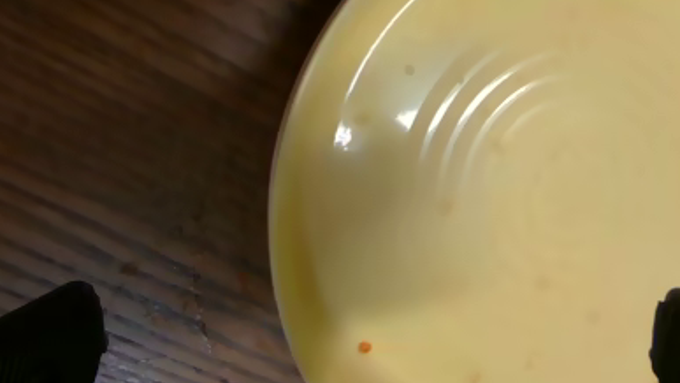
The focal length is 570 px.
gap fingertips the plate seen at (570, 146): 10.1 cm.
